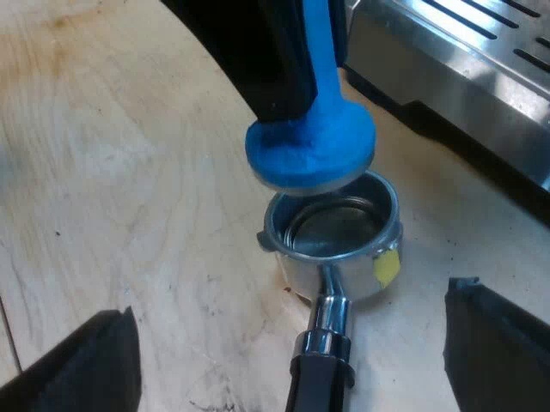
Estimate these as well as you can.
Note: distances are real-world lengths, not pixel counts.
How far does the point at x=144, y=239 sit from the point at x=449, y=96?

176mm

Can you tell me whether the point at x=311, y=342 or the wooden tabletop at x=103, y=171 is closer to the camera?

the point at x=311, y=342

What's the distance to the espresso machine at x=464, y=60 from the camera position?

262mm

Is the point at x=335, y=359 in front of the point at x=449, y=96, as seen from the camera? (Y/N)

Y

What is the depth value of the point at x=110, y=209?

298mm

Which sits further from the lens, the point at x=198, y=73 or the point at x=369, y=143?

the point at x=198, y=73

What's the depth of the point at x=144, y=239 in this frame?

281mm

